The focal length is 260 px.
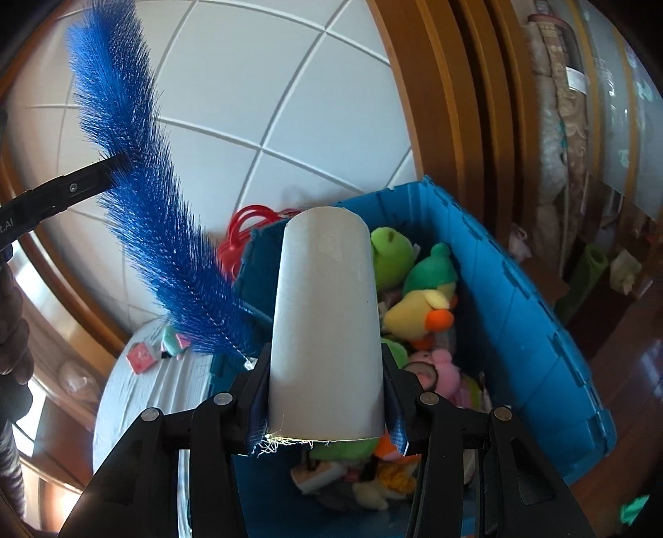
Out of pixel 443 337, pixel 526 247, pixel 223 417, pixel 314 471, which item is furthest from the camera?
pixel 526 247

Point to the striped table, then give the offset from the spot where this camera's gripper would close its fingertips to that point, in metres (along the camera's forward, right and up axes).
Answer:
[153,393], offset (0.539, -0.592, -0.343)

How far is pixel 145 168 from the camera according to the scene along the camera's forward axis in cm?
10.8

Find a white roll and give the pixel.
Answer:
(325, 323)

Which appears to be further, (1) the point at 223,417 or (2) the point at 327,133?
(2) the point at 327,133

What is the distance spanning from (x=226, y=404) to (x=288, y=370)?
0.03m

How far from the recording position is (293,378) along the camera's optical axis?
0.270 ft

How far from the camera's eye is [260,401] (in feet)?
0.27

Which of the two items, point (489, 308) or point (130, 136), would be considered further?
point (489, 308)

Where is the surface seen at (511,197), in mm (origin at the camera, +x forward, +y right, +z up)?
(689, 651, 302)

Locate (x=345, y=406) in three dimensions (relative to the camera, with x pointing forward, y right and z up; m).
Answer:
(0.075, 0.006, -0.040)

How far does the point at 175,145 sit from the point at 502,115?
3.285 ft

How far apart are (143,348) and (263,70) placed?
1007 millimetres

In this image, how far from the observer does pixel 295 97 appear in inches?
23.01

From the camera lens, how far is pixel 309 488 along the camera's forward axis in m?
0.29

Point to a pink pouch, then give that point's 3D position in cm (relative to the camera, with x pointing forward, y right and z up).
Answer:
[141,356], at (74.1, -69.0, -27.4)

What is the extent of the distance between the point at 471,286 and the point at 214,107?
78.7cm

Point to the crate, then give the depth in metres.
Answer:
(535, 327), 0.210 metres

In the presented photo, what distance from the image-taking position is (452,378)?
31.0 cm

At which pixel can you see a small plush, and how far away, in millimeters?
(174, 342), 743 millimeters

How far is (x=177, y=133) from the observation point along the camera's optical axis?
58.4cm

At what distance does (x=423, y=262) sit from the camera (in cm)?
43.3
